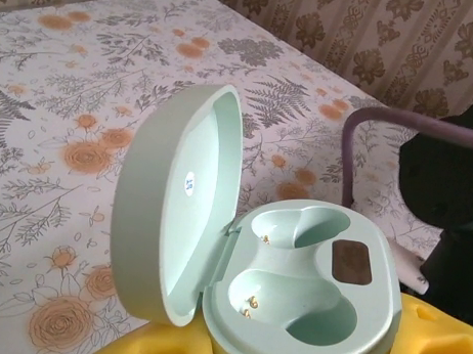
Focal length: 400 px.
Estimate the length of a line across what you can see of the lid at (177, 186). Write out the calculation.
Real size ≈ 4.4 cm
Edges: (155, 322), (194, 86)
Apparent size = √((194 − 155)² + (322 − 86)²) = 239 px
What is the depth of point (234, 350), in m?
0.068
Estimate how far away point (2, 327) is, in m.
0.266
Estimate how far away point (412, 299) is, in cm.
8.4
